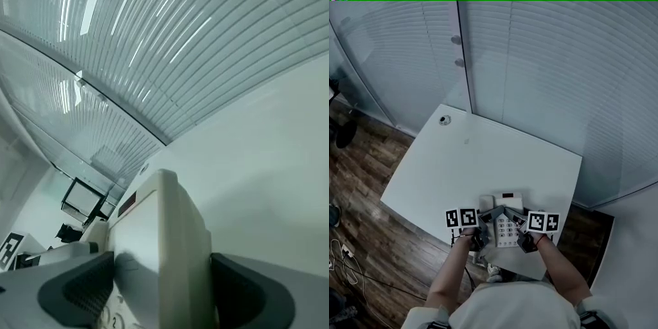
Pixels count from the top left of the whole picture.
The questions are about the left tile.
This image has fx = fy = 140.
pixel (x=280, y=124) camera depth: 16.3 cm
pixel (x=161, y=116) depth estimate: 49.2 cm
depth reading for pixel (x=208, y=170): 23.6 cm
camera-to-pixel (x=119, y=184) distance: 147.8 cm
pixel (x=106, y=161) distance to camera: 107.0 cm
which farther pixel (x=138, y=134) or pixel (x=102, y=170): Pixel (x=102, y=170)
